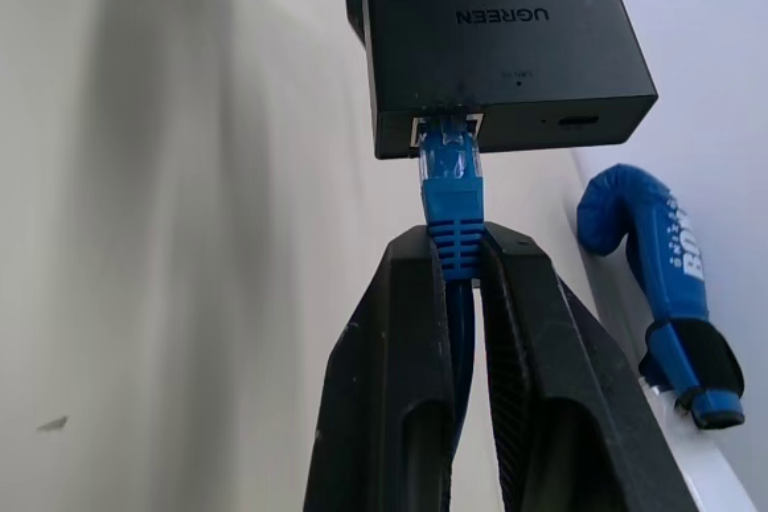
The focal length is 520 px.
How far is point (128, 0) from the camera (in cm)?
21.6
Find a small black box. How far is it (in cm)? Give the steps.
Pixel: (509, 35)
Opposite edges: (368, 53), (634, 37)
Apparent size = √((634 − 368)² + (53 − 37)²) = 266 px
Physical size ≈ 5.9 cm
Depth = focal length × physical size ÷ apparent size = 520 × 5.9 ÷ 266 = 11.5 cm
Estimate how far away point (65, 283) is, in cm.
15.2
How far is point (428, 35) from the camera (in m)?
0.111
